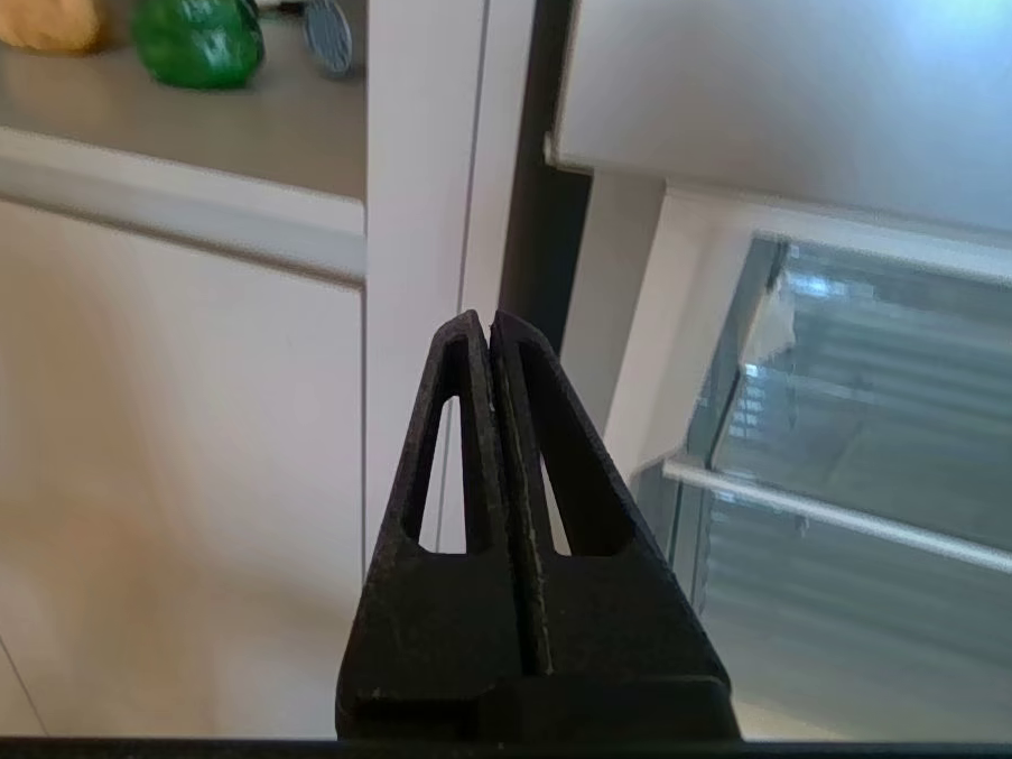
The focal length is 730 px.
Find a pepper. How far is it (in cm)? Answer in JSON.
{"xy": [196, 34], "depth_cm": 44.0}
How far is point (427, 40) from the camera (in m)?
0.287
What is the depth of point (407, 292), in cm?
35.4
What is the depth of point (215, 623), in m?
0.581
